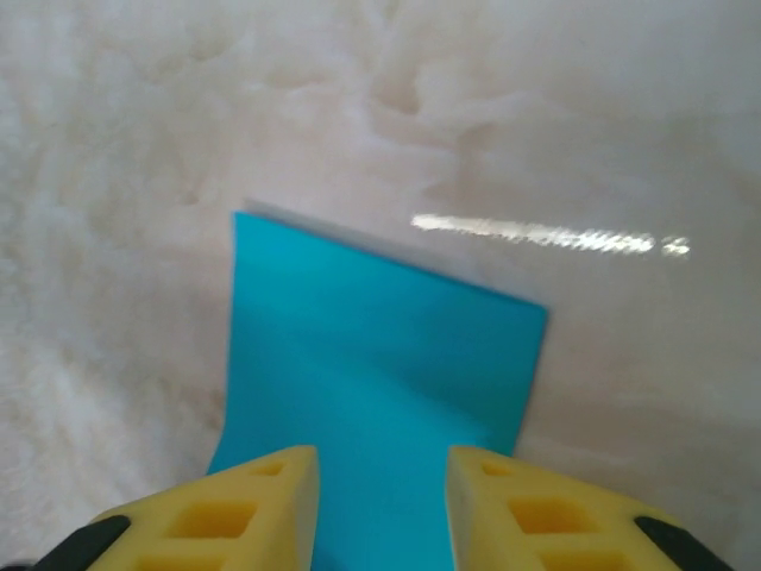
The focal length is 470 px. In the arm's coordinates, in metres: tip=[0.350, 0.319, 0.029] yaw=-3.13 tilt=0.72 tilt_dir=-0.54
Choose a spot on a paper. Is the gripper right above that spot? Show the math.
Paper: at (381, 346)
Spot straight below the gripper: (429, 438)
Error right in the picture ≈ -0.013 m
Error up in the picture ≈ 0.020 m
Picture right, in the arm's axes = (cos(yaw), sin(yaw)) = (cos(-3.13), sin(-3.13)) = (-1.000, -0.012)
Picture up, in the arm's axes = (-sin(yaw), cos(yaw)) = (0.012, -1.000)
Move = error right · picture right + error up · picture up = -0.013 · (-1.000, -0.012) + 0.020 · (0.012, -1.000) = (0.013, -0.020) m
Target = tip + move = (0.350, 0.319) + (0.013, -0.020) = (0.363, 0.299) m
Length of the move = √(0.013² + (-0.020)²) = 0.024 m
Lined up (within 0.02 m)? 0.024 ≥ 0.02, so no
